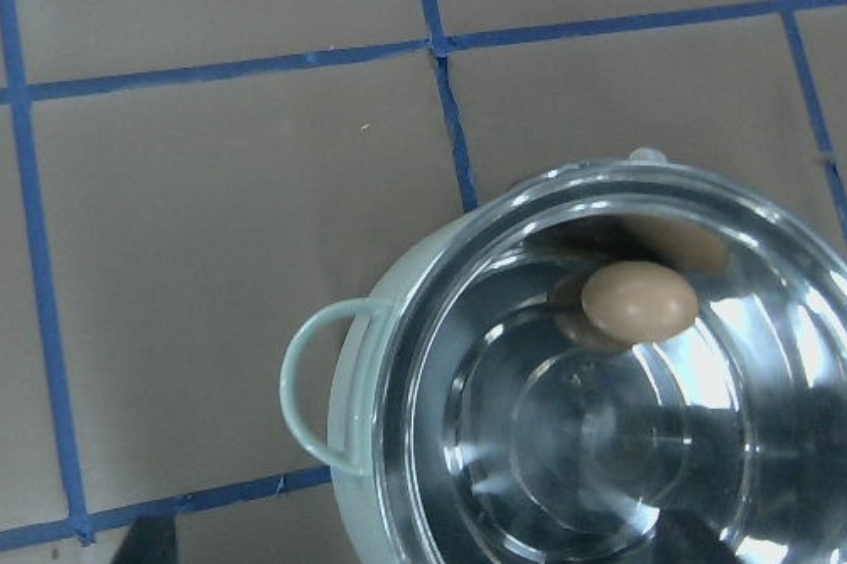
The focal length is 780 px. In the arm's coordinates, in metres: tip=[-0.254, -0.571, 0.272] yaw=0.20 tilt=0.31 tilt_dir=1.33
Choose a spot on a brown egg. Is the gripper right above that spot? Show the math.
Brown egg: at (638, 301)
Going straight down, the gripper lands at: (320, 456)
Offset right in the image: about 0.163 m
Offset up in the image: about 0.071 m
Image right, in the arm's axes = (cos(yaw), sin(yaw)) = (cos(0.20), sin(0.20)) = (0.980, 0.199)
Image up, in the arm's axes = (-sin(yaw), cos(yaw)) = (-0.199, 0.980)
Move = offset right * image right + offset up * image up = 0.163 * (0.980, 0.199) + 0.071 * (-0.199, 0.980) = (0.146, 0.102) m
Target = tip + move = (-0.254, -0.571) + (0.146, 0.102) = (-0.108, -0.469) m
Length of the move = sqrt(0.146^2 + 0.102^2) = 0.178 m
Lined up (within 0.02 m)? 0.178 >= 0.02, so no
